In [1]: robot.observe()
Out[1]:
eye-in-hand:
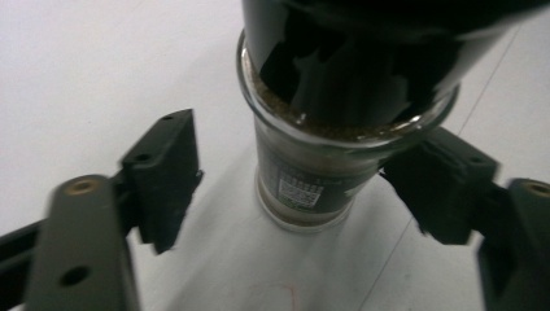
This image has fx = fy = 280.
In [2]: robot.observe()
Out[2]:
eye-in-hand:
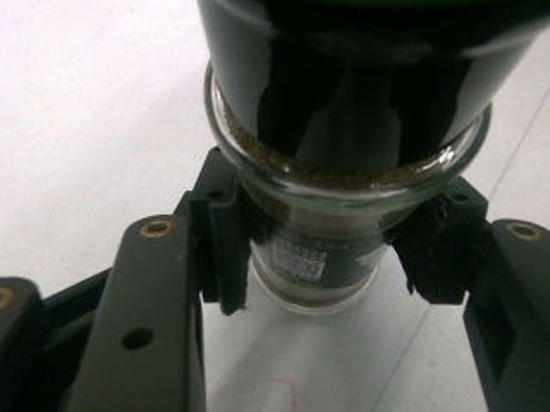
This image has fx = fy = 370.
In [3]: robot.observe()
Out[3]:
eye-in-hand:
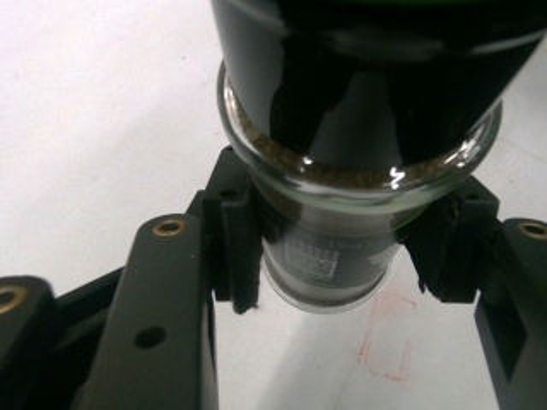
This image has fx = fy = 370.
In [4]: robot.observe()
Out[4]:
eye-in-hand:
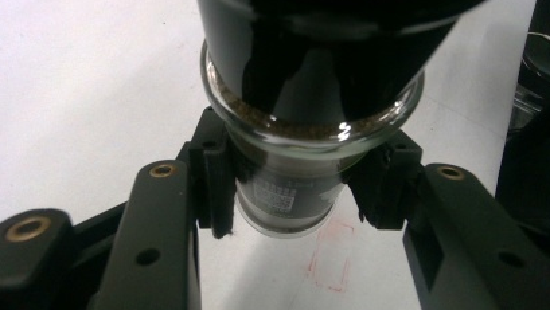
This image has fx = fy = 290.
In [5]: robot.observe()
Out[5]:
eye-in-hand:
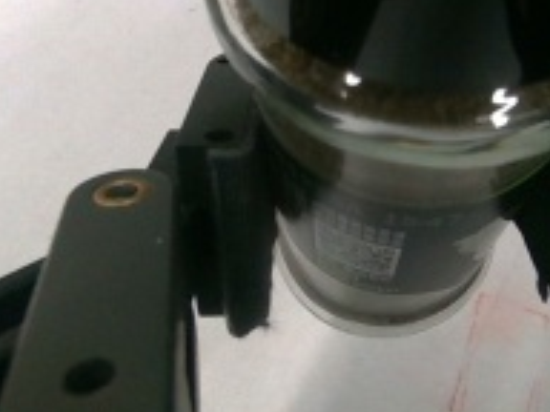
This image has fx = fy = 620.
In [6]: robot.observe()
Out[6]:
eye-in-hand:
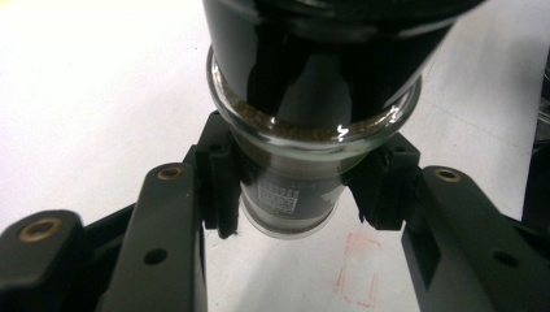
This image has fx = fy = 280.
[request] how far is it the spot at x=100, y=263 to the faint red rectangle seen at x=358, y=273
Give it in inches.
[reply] 6.7 in
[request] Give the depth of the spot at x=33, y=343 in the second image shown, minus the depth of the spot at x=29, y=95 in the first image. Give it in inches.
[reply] -3.2 in
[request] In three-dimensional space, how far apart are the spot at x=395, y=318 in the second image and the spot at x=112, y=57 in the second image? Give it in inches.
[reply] 6.7 in
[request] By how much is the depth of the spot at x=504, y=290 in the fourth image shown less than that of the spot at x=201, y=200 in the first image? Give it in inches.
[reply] 2.8 in
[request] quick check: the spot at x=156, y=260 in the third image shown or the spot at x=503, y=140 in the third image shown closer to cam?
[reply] The spot at x=156, y=260 in the third image shown
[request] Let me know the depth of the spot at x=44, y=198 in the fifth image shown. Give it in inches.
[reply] 8.2 in
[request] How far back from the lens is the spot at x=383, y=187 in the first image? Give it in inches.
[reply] 4.8 in
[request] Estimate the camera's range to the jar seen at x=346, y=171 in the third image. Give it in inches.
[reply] 2.5 in
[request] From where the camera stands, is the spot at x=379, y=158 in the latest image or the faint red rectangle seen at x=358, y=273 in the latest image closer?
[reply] The spot at x=379, y=158 in the latest image
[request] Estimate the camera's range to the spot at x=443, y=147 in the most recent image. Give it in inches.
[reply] 9.7 in
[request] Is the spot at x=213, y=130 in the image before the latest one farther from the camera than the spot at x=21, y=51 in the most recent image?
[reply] No
